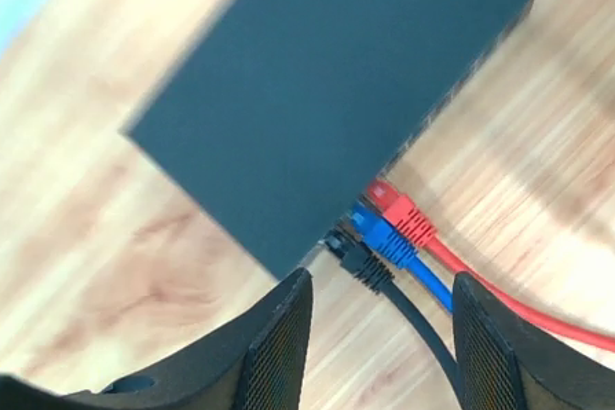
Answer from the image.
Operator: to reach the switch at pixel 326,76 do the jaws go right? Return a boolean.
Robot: False
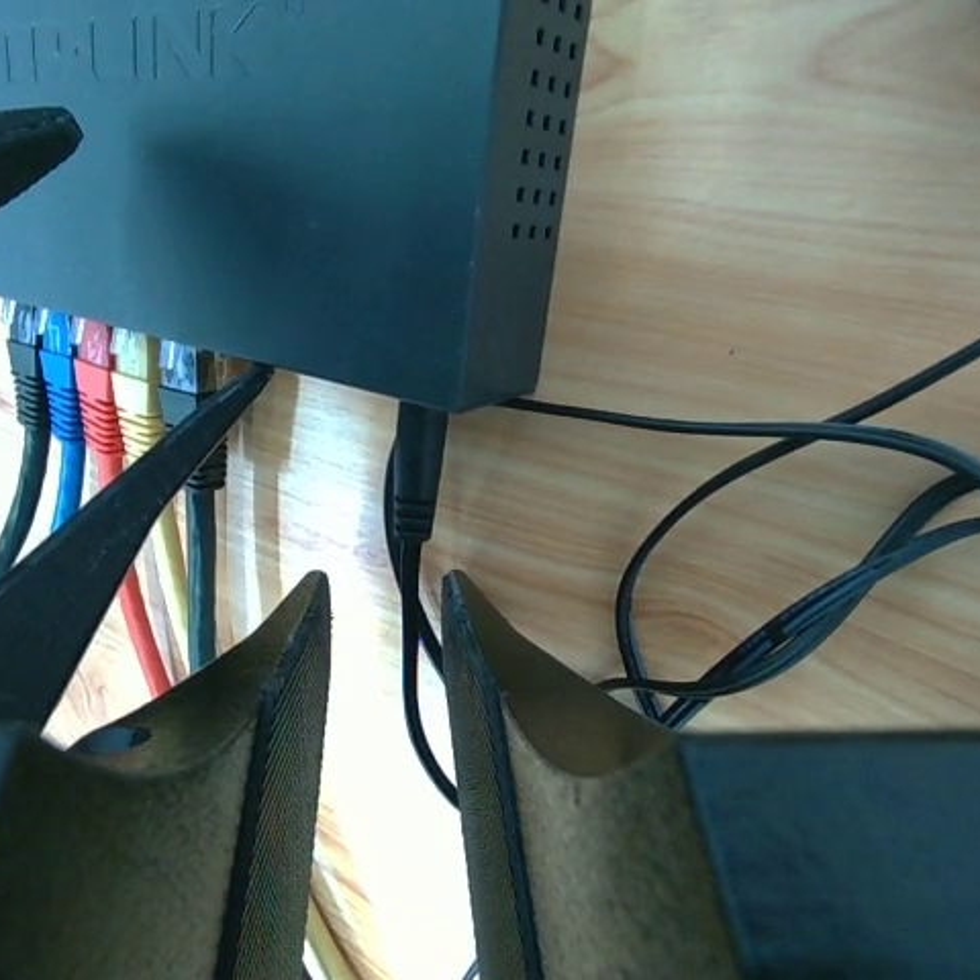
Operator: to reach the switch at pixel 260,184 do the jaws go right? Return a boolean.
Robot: False
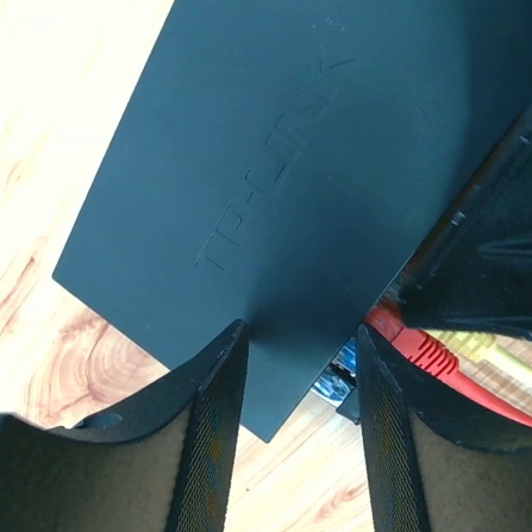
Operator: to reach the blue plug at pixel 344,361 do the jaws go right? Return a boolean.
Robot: True
